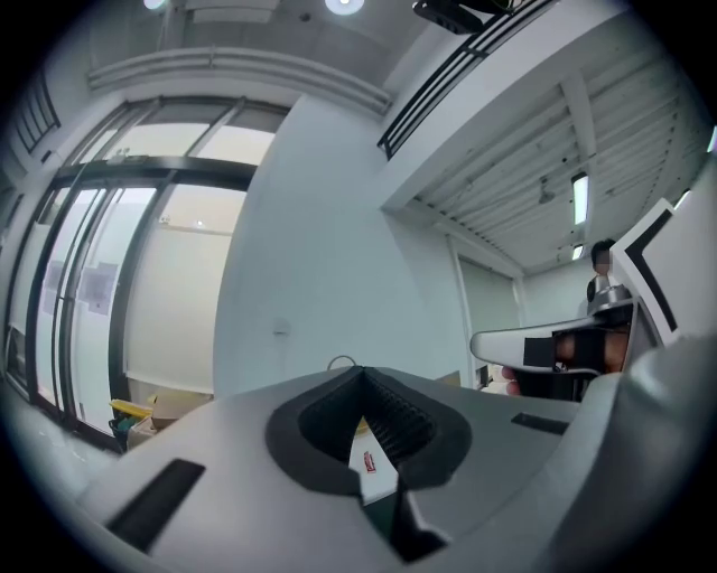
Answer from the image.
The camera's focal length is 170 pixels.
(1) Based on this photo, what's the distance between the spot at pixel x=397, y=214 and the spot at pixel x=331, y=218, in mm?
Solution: 812 mm.
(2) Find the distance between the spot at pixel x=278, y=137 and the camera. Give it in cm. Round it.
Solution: 127 cm.
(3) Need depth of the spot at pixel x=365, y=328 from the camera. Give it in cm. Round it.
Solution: 121 cm.
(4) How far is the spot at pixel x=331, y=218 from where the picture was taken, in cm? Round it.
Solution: 131 cm.
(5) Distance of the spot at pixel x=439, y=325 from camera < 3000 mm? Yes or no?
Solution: Yes.
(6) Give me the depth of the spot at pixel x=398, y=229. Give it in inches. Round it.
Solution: 67 in.
